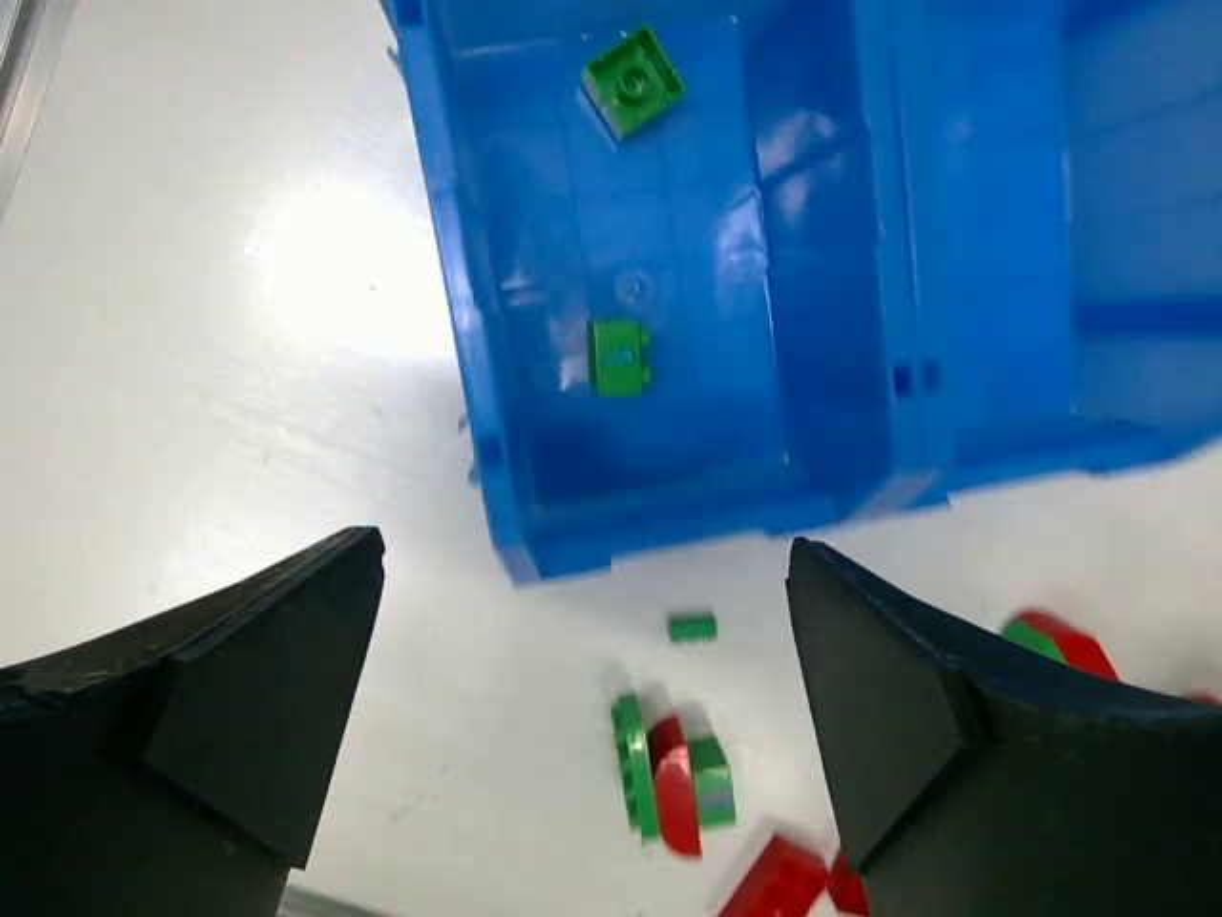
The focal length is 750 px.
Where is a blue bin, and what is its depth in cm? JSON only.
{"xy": [909, 243], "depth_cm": 24.6}
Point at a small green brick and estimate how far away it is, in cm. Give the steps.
Pixel: (631, 81)
Endpoints: (597, 106), (667, 59)
Apparent size = sqrt((667 - 597)^2 + (106 - 59)^2) = 84 px
Actual size ≈ 3.5 cm
Distance = focal length * actual size / apparent size = 750 * 3.5 / 84 = 31.2 cm
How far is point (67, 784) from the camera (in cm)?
6.5
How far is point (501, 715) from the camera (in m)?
0.38
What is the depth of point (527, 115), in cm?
32.6
